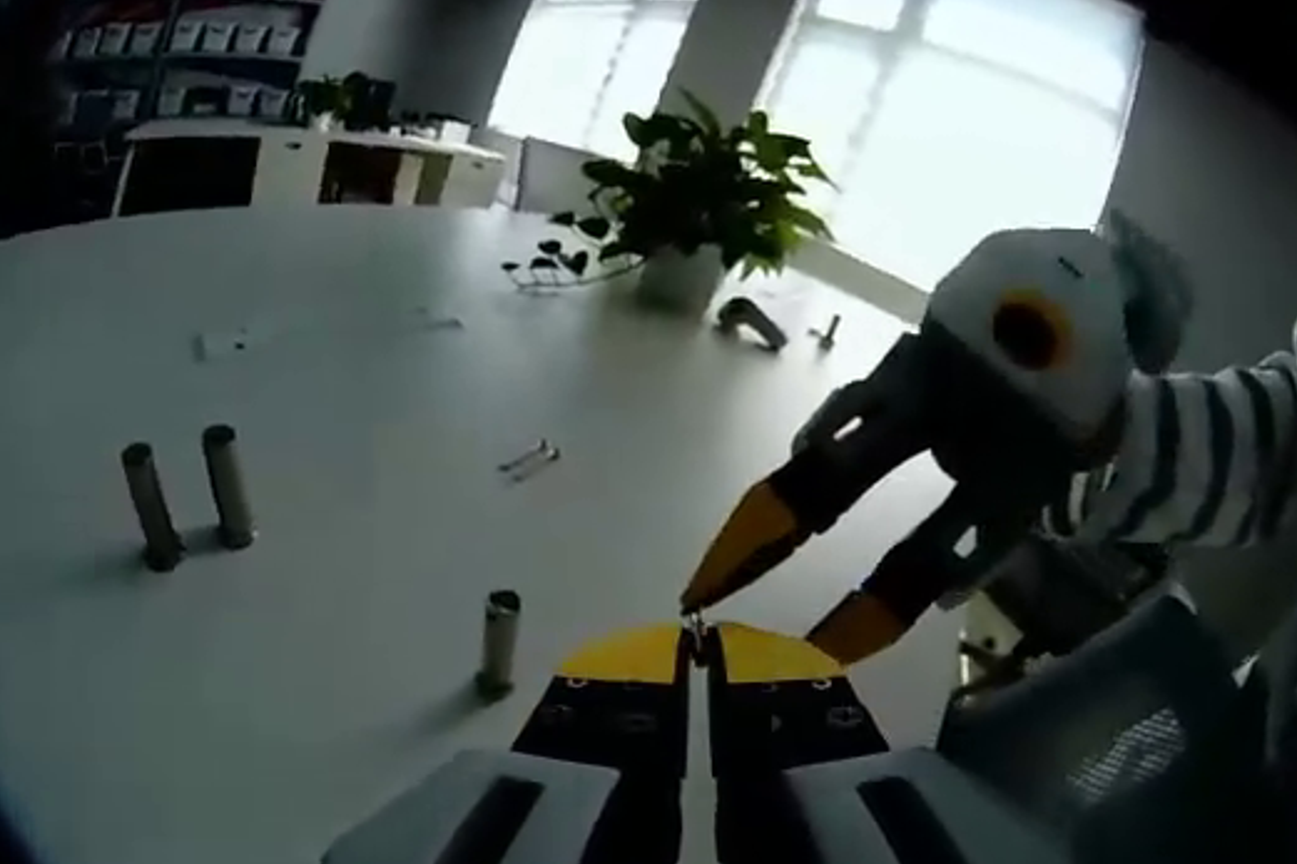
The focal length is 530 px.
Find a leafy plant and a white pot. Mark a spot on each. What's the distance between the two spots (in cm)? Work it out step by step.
Leafy plant: pixel (705, 185), depth ≈ 78.0 cm
White pot: pixel (678, 282), depth ≈ 85.4 cm
Difference in the image plane ≈ 14.9 cm
Depth difference = 85.4 − 78.0 = 7.4 cm
Total distance = √(difference in the image plane² + depth difference²) = √(14.9² + 7.4²) = 16.6 cm
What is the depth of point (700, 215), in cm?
76.2
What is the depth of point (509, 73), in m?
3.469
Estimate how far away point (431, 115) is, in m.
3.107
